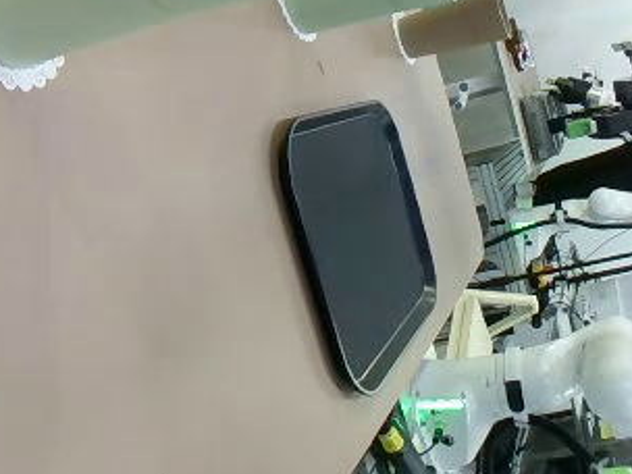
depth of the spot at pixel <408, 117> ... 115.0 centimeters
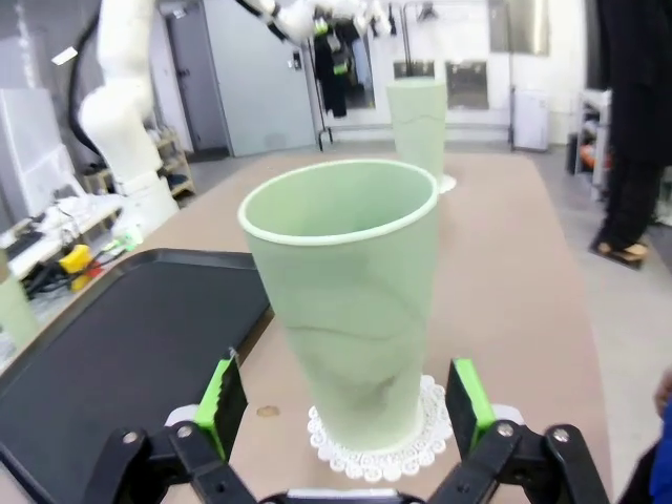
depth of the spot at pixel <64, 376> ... 29.0 centimeters
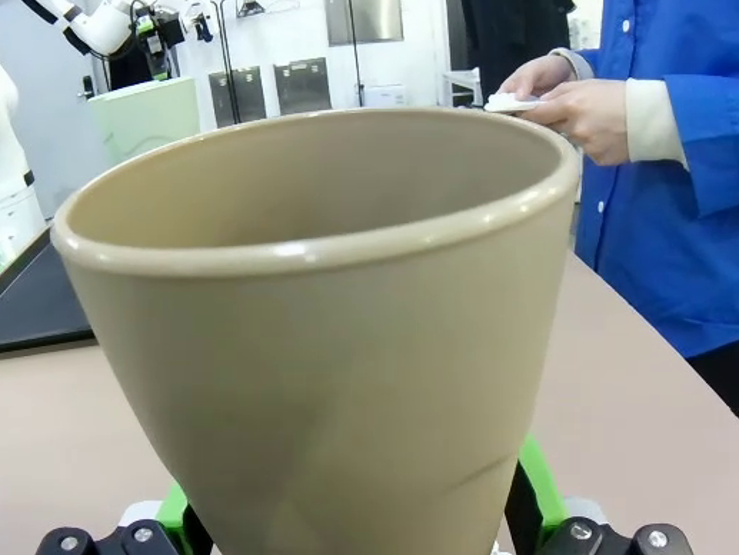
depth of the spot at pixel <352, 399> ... 6.0 centimeters
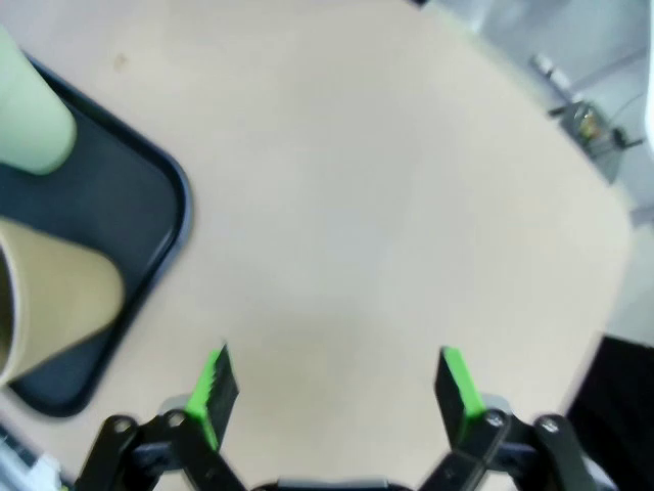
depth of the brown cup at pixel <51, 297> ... 14.0 centimeters
